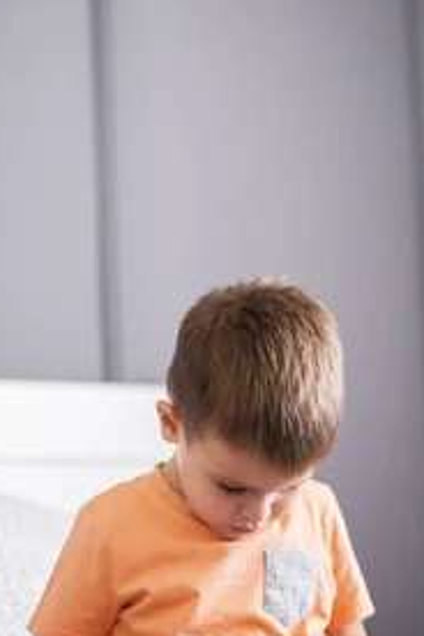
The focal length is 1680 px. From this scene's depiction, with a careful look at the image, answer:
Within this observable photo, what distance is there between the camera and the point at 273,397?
60.5 inches

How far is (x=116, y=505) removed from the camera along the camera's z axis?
1.69 meters

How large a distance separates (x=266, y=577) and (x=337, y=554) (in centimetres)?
15

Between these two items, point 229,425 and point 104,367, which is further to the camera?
point 104,367

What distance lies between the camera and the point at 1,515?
2.26 metres

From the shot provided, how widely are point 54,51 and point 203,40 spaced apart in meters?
0.36

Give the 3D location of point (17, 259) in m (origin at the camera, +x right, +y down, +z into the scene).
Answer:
(-0.33, -0.10, 2.85)

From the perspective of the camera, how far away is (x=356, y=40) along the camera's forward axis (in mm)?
3435

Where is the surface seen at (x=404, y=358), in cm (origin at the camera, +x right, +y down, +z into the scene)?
(40, 8, 345)

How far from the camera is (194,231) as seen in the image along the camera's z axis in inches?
123

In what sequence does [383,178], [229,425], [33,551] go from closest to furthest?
[229,425] < [33,551] < [383,178]

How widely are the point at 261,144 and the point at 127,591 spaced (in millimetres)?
1729

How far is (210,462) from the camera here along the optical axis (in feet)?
5.18

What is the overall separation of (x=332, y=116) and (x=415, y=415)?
64 cm

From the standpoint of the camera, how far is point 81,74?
117 inches

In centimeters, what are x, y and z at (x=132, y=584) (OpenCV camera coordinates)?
(-8, 26, 165)

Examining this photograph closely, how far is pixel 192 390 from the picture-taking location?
1590mm

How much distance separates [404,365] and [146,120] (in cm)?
79

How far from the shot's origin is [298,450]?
5.09 feet

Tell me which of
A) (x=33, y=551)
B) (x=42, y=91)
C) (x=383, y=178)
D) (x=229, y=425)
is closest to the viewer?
(x=229, y=425)

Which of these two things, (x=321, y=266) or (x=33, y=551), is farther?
(x=321, y=266)

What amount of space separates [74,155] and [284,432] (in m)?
1.50

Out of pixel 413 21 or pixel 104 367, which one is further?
pixel 413 21
